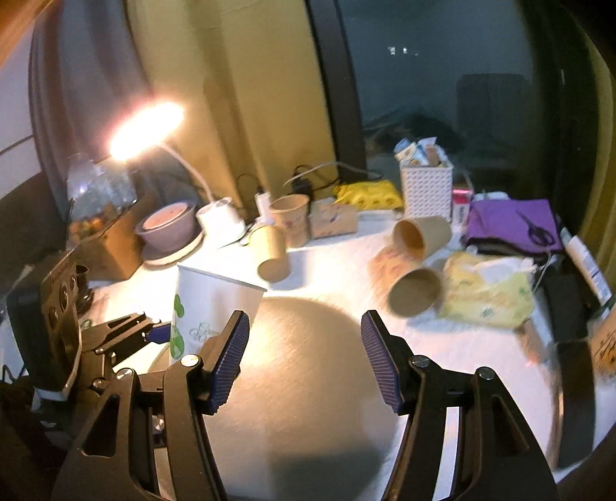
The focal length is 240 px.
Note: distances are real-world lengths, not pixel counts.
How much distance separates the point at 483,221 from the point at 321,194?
13.95 inches

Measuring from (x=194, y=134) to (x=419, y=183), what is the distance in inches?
18.01

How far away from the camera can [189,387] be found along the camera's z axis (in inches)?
2.56

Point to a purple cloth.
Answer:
(511, 222)

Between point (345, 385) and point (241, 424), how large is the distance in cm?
11.7

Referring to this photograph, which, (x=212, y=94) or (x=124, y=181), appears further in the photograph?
(x=124, y=181)

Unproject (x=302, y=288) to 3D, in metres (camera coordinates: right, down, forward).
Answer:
(-0.005, 0.055, 0.355)

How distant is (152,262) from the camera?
0.465 meters

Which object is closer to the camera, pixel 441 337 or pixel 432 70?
pixel 441 337

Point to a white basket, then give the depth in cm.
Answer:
(425, 189), 38.8 cm

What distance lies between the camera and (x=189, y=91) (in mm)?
348

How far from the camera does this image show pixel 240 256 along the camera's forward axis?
461mm

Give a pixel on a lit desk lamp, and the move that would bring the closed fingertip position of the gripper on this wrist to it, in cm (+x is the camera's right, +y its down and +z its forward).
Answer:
[219, 216], offset (-19.8, -11.9, 38.4)

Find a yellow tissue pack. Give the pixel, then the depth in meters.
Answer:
(486, 288), 0.205 meters

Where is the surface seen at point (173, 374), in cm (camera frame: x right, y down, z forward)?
(-4.8, 4.4, 6.8)

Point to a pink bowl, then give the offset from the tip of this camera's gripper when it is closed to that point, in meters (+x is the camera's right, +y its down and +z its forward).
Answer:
(169,225), offset (-0.292, -0.094, 0.318)

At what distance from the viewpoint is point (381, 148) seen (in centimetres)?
51.1

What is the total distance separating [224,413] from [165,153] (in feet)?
1.782

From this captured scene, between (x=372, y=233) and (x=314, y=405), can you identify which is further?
(x=372, y=233)

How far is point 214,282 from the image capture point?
14.6 centimetres

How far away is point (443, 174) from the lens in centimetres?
35.9

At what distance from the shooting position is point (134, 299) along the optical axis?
39.1 centimetres
